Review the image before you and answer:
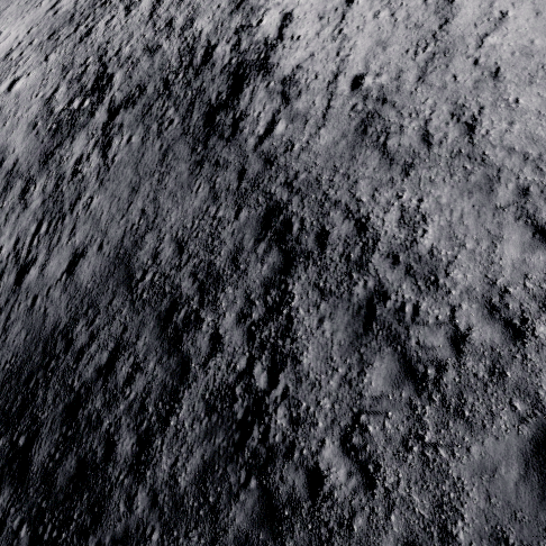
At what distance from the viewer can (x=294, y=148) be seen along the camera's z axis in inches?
468

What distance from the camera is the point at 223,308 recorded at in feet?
33.5

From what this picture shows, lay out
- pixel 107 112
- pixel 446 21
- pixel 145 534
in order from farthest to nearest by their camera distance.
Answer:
pixel 107 112 → pixel 446 21 → pixel 145 534

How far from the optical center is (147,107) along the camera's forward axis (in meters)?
16.3

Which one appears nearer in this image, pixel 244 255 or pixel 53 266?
pixel 244 255

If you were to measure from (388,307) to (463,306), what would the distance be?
1535 millimetres

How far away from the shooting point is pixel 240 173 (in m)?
12.3

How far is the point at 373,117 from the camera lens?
37.3 ft

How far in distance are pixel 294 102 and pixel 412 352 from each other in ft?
31.5

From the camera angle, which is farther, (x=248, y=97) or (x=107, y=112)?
(x=107, y=112)

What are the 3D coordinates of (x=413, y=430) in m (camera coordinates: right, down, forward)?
(2.77, 3.11, 7.39)

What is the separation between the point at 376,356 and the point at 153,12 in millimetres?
24066

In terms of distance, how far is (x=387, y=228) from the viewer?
9466 mm

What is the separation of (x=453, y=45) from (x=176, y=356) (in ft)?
43.2

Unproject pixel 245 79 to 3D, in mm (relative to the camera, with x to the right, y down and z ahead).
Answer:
(-1173, -8102, 14678)

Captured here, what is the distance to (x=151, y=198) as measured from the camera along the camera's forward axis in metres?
13.5

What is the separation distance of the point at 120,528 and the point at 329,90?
1449 cm

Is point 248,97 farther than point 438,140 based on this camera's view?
Yes

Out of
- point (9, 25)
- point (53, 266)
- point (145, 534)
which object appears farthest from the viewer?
point (9, 25)

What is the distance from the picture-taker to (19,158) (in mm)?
18479

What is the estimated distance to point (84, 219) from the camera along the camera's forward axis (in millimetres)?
14425

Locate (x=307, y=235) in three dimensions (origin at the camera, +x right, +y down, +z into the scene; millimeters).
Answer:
(952, -1087, 10266)

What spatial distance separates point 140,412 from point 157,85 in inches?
581
